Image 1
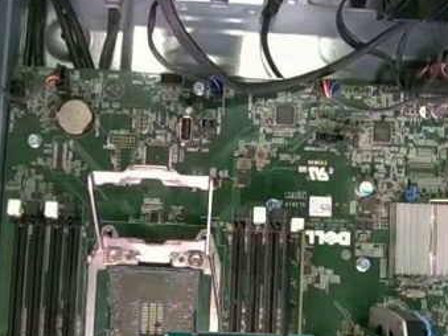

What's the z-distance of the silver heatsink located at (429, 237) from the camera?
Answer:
30.0cm
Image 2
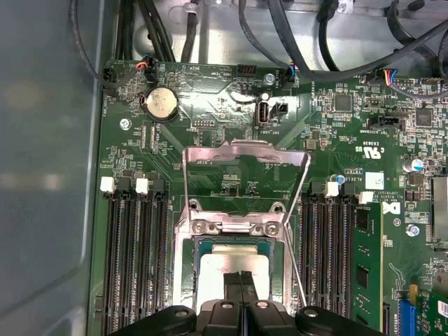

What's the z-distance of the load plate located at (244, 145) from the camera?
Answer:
12.6cm
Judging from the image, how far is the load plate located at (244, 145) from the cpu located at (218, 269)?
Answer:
8.6cm
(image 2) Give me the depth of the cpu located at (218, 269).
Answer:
17.0cm
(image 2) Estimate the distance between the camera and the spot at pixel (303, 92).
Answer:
18.9cm
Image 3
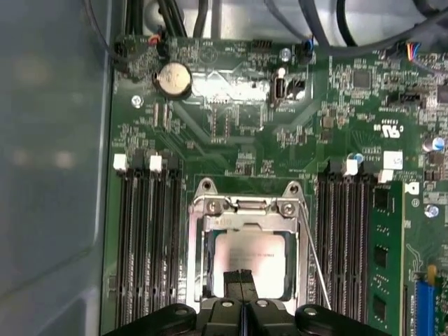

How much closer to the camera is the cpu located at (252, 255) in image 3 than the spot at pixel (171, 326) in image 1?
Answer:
12.5cm
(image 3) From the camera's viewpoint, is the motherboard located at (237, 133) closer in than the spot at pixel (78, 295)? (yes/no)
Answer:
No
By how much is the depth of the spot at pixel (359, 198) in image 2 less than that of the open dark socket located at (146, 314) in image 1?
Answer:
12.3cm
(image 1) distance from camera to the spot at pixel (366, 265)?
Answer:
30.4cm
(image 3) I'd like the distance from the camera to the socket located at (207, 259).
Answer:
17.0cm
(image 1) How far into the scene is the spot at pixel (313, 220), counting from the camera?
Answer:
30.7cm
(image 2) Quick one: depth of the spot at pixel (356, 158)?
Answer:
18.8cm
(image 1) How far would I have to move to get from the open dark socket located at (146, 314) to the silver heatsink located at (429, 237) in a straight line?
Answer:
16.7cm
